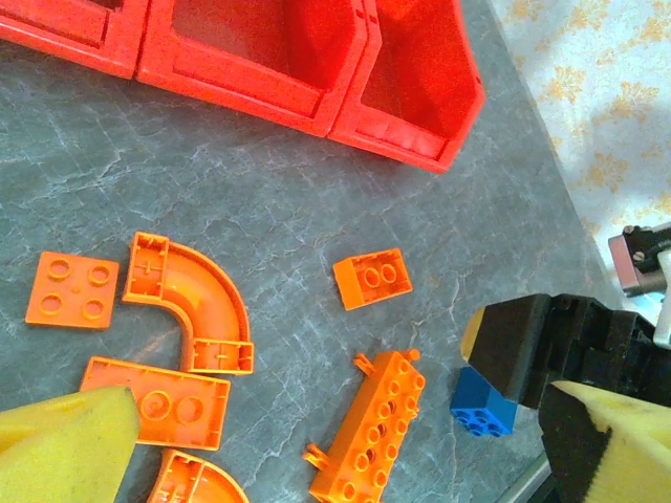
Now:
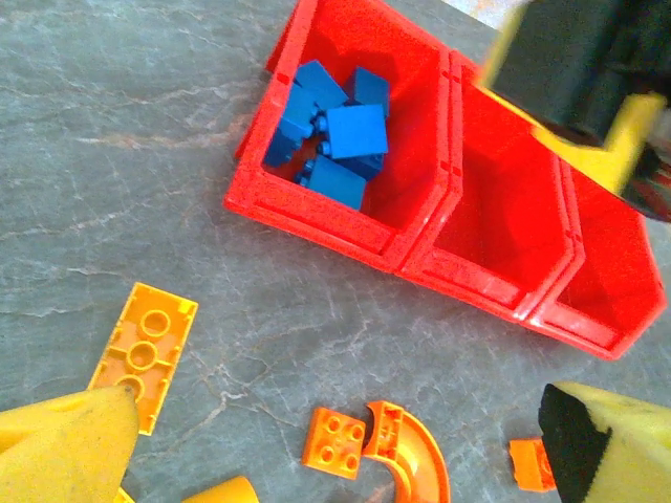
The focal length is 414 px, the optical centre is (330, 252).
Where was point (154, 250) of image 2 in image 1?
out of view
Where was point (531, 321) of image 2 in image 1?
[339, 131]
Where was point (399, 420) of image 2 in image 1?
[165, 252]
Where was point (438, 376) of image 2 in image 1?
[235, 208]
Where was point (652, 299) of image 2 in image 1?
[473, 96]
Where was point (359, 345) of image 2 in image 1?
[110, 178]
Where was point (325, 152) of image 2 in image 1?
out of view
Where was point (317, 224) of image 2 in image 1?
out of view
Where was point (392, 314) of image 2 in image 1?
[161, 142]
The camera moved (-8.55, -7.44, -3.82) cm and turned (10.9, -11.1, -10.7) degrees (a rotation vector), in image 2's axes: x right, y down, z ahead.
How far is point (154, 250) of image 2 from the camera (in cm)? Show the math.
Same point in image 1: out of view, so can't triangulate
Depth by eye ≈ 23.3 cm
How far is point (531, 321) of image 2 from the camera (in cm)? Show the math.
Same point in image 1: (339, 131)
Lens distortion: small
Without the rotation = (339, 131) rotated by (-10.9, 11.1, 10.7) degrees = (434, 222)
Disparity in y = 222 - 321 = -99 px
Pixels from centre = 222 - 252 = -30 px
Depth = (focal length * move down - pixels from centre * move ahead) / disparity = (414 * (-7.44) - (-30) * (-3.82)) / (-99) = (-3080.16 - 114.6) / (-99) = -3194.76 / (-99) = 32.3 cm
